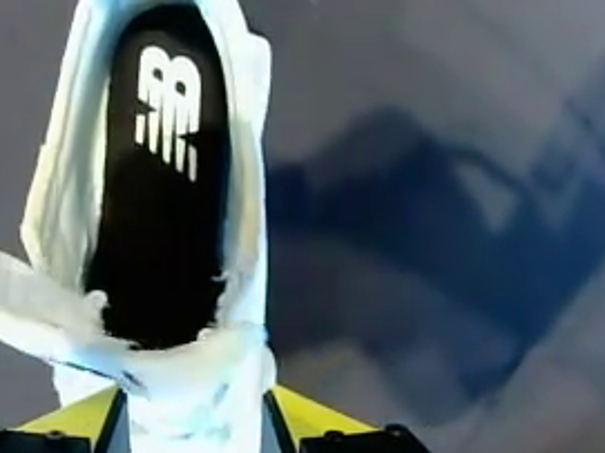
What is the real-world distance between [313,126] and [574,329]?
0.224 meters

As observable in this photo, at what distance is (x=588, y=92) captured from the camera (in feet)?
0.921

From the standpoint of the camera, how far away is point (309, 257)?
25.2 cm

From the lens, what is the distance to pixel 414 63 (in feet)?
0.851

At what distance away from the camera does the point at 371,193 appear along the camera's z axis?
257 mm

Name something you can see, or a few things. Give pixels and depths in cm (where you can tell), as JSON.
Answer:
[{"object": "tongue", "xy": [23, 302]}, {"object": "black insole", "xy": [164, 146], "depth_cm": 19.9}]

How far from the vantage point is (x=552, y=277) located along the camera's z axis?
27.7 cm

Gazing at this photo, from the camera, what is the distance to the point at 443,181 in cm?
26.3

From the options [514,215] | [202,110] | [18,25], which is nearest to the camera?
[202,110]

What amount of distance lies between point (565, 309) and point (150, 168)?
27.2 centimetres

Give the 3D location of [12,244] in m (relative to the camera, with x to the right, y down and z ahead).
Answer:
(-0.160, 0.011, 0.227)

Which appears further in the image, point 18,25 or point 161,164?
point 18,25

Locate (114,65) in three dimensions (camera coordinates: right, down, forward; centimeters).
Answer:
(-8.3, -7.3, 19.3)

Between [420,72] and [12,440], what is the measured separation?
0.261 metres

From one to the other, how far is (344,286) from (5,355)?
20.0 centimetres

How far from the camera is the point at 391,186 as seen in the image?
0.258 meters

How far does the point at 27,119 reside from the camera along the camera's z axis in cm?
22.7

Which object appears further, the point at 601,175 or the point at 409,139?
the point at 601,175
